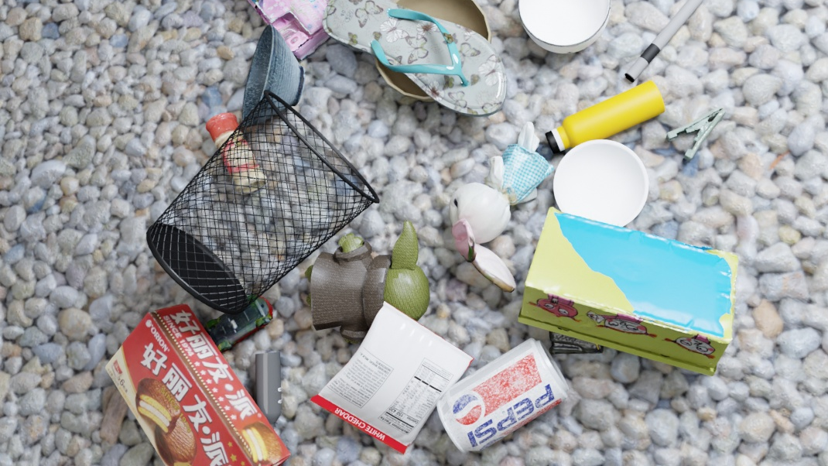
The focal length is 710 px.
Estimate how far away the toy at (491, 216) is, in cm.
85.0
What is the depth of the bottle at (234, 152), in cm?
93.5
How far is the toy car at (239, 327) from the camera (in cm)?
89.0
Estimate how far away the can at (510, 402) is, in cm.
80.3
